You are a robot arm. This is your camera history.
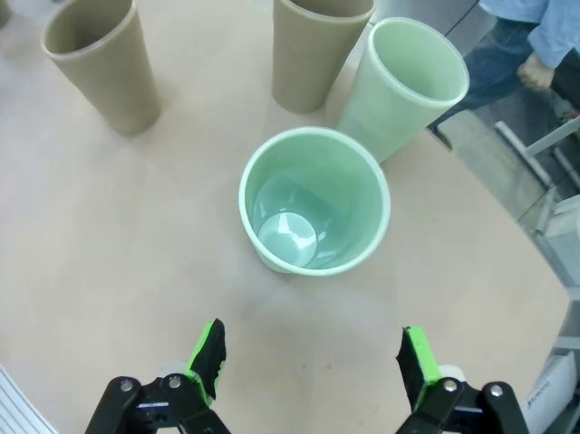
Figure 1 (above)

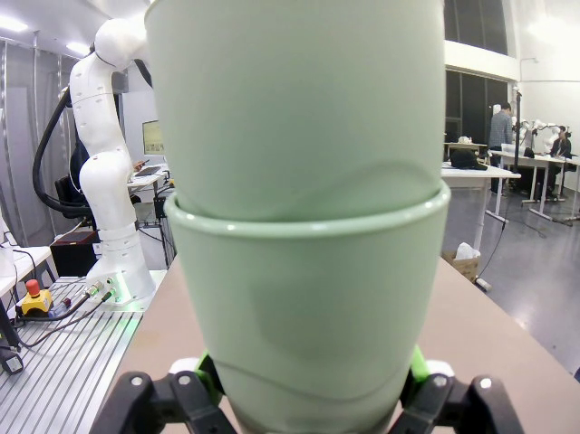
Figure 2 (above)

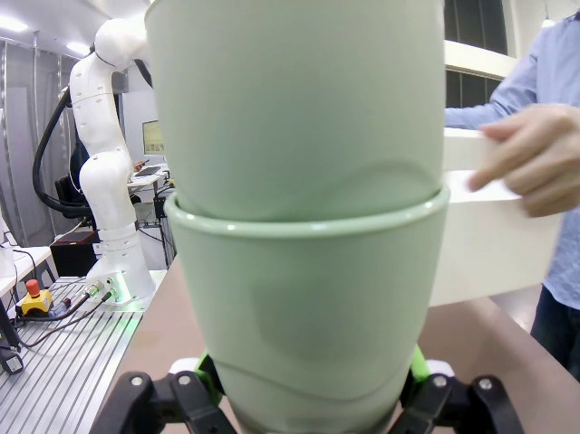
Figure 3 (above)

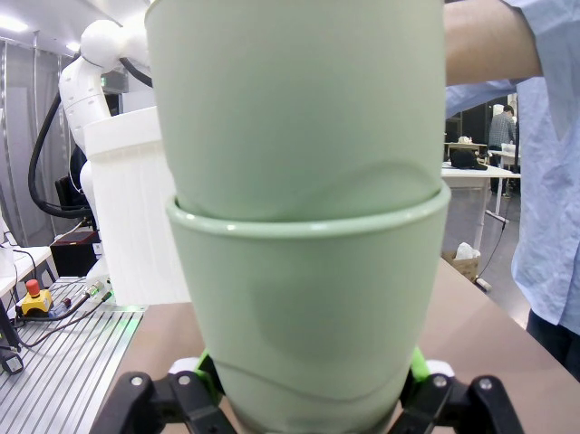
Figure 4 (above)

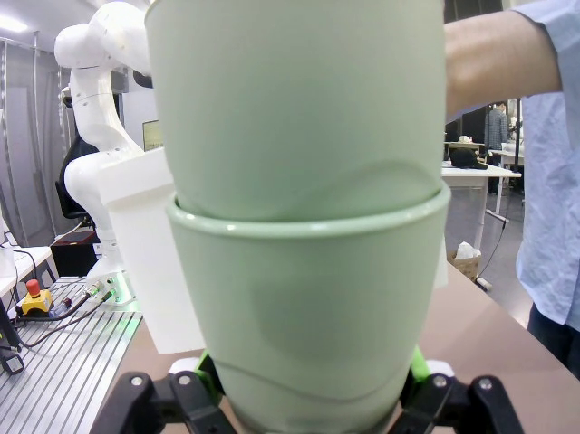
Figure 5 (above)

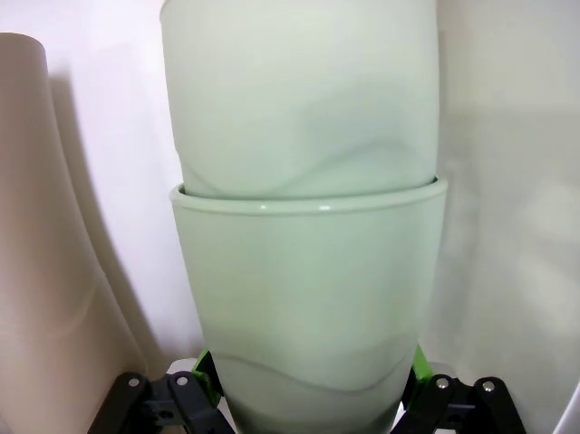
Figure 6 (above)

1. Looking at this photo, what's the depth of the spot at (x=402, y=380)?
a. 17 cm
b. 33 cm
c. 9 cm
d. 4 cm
c
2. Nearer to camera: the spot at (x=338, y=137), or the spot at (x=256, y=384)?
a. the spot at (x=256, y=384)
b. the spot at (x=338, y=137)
b
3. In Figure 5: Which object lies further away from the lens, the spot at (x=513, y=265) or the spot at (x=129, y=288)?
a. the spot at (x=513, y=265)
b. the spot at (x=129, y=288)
a
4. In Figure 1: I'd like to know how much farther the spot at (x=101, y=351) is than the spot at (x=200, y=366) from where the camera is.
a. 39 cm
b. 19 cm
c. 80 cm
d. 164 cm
b
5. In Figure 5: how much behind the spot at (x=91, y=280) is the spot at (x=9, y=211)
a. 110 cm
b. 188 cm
b
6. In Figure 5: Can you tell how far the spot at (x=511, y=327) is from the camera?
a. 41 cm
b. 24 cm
a
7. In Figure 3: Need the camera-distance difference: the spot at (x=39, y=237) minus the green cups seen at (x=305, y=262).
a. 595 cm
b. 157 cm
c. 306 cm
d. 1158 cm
c
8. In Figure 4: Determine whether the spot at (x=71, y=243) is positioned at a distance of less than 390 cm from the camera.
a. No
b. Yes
b
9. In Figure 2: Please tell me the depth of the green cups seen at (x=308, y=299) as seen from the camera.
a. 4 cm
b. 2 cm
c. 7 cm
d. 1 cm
c
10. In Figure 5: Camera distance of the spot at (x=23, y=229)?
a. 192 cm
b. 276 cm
b
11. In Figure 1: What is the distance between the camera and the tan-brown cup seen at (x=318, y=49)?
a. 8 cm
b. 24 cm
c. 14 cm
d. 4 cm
b
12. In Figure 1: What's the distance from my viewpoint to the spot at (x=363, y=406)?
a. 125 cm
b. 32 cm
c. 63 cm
b
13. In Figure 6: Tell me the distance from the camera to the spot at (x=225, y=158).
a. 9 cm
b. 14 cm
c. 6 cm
c
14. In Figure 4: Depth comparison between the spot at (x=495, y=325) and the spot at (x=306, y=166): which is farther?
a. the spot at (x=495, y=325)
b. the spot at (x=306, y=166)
a
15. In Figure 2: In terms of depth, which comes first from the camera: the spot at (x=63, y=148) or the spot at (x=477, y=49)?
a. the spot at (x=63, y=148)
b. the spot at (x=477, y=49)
a
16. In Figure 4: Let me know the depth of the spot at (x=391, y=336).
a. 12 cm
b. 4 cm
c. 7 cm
c
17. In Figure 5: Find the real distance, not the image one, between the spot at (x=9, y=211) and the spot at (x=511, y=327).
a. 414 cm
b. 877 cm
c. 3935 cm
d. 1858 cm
a
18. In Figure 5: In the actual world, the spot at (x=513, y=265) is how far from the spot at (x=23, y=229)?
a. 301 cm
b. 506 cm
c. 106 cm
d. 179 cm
b
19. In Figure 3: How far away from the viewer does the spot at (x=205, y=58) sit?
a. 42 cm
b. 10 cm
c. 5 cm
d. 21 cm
c
